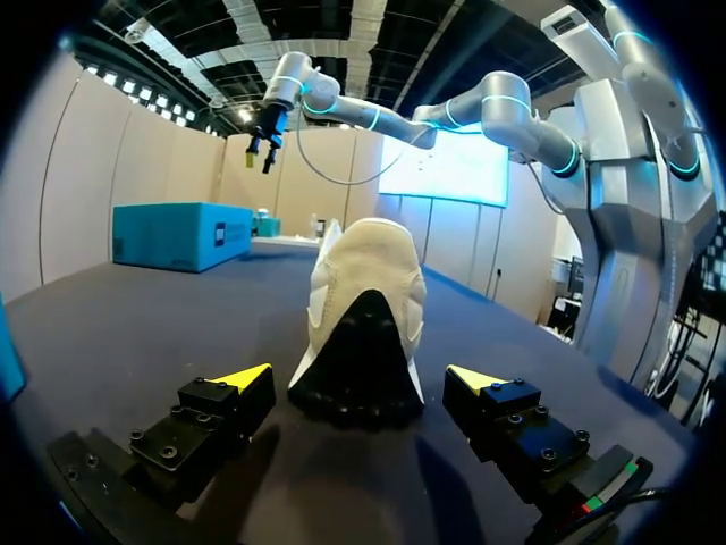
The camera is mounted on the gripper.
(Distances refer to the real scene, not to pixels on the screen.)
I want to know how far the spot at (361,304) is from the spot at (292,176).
About 2.5 meters, straight-line.
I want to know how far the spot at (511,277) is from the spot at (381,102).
About 4.3 meters, straight-line.
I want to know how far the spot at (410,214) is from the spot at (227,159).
About 2.2 meters, straight-line.
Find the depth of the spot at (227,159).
Roughly 2.3 meters.
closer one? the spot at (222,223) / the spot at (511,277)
the spot at (222,223)
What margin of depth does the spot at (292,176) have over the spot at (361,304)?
About 2.2 meters further away.
